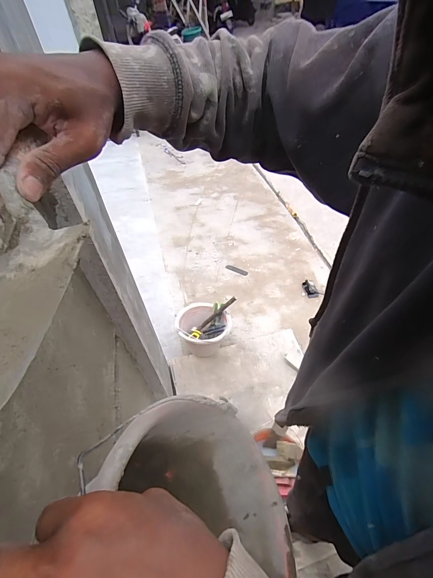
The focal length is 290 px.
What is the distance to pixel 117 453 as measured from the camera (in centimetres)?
22.8

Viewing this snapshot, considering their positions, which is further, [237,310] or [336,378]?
[237,310]

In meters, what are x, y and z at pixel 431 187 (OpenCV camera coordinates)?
(0.084, -0.040, 0.114)

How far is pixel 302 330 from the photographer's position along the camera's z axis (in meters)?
1.436

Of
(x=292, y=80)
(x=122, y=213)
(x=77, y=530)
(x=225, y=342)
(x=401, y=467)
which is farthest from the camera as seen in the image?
(x=122, y=213)

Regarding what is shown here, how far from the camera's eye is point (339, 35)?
25.5 centimetres

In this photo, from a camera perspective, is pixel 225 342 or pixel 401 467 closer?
pixel 401 467

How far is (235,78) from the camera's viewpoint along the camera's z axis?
285mm

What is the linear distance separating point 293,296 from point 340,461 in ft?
4.265

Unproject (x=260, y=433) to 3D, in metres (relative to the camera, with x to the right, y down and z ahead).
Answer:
(0.156, 0.511, 1.028)

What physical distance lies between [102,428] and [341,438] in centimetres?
37.3

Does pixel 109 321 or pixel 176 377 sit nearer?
pixel 109 321

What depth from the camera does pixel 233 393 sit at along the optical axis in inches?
48.61

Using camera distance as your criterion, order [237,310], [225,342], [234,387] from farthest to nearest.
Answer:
[237,310]
[225,342]
[234,387]

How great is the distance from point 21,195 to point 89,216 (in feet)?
1.237

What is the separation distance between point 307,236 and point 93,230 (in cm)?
164.4

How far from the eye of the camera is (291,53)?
282 millimetres

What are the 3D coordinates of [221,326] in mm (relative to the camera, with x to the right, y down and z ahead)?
(24, 162, 1277)

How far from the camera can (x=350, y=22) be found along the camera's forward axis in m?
0.276

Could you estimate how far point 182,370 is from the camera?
1.262m

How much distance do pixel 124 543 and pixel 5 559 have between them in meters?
0.062

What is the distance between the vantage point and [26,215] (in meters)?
0.198

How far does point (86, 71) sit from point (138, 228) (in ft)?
6.136
